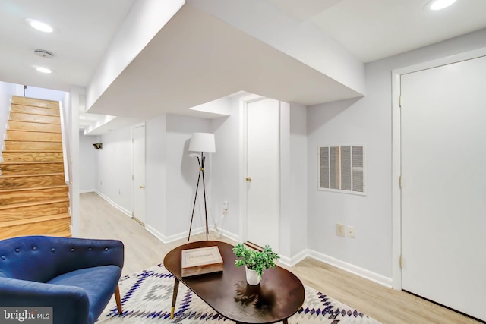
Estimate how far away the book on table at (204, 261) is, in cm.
156.0
